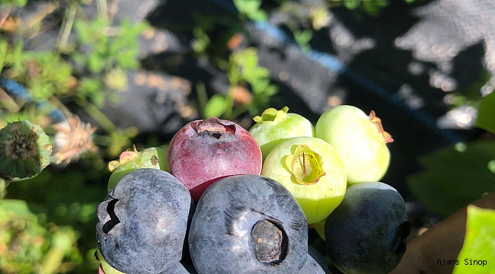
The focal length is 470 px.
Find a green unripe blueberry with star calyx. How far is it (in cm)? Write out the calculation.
Pixel: (308, 174)
Opposite edges: (280, 143), (336, 205)
Size in the image = √((336 - 280)² + (205 - 143)²) = 84 px
Physical size ≈ 1.2 cm
Depth = focal length · physical size / size in the image = 470 · 1.2 / 84 = 6.7 cm
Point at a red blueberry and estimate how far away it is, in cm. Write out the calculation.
Pixel: (212, 154)
Opposite edges: (167, 161), (258, 145)
Size in the image = √((258 - 167)² + (161 - 145)²) = 92 px
Physical size ≈ 1.3 cm
Depth = focal length · physical size / size in the image = 470 · 1.3 / 92 = 6.6 cm
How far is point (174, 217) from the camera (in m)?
0.06
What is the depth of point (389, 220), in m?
0.07
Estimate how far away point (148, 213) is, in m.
0.06
